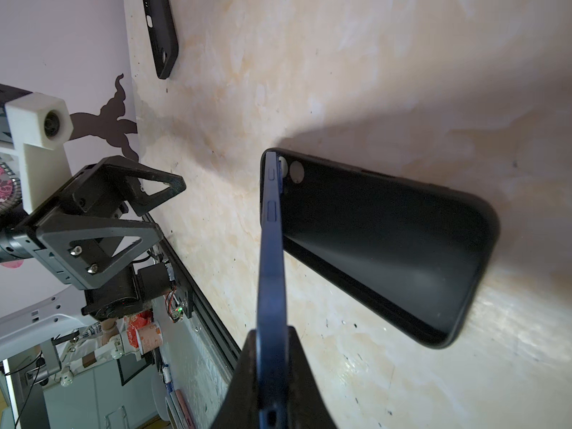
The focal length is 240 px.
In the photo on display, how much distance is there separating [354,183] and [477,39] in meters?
0.073

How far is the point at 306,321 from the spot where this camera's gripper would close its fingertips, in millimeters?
120

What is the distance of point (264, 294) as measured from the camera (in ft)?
0.230

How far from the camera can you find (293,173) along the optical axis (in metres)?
0.175

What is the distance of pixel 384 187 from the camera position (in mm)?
128

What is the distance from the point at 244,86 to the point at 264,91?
1.25 inches

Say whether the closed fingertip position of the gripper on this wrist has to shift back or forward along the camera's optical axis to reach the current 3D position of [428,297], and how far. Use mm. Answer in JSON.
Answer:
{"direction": "forward", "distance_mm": 28}

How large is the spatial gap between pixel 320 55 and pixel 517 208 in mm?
124

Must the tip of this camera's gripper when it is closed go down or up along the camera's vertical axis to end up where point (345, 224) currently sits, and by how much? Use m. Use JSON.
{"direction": "up", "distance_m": 0.041}

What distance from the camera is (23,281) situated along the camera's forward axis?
580mm

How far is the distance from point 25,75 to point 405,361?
79.0cm

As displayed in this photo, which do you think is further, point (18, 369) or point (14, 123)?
point (18, 369)

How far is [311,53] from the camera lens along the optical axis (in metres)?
0.153

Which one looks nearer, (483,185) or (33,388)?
(483,185)

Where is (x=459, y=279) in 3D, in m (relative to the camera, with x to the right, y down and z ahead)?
(0.076, 0.026, 0.112)

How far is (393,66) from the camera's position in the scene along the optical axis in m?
0.119

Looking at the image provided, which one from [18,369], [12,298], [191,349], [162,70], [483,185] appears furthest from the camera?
[18,369]

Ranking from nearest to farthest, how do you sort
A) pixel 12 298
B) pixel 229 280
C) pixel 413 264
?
1. pixel 413 264
2. pixel 229 280
3. pixel 12 298

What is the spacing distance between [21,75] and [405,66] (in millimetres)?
741

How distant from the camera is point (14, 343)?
0.348 meters

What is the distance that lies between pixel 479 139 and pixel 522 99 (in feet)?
0.054

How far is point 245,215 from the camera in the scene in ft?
0.823

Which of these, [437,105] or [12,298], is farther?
[12,298]

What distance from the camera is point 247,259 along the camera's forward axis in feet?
0.873

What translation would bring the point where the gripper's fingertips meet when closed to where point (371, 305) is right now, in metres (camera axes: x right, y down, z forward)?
(0.056, 0.003, 0.049)

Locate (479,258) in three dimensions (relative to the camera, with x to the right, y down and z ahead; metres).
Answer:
(0.079, 0.017, 0.105)

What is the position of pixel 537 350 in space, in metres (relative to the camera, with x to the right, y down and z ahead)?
(0.097, 0.049, 0.103)
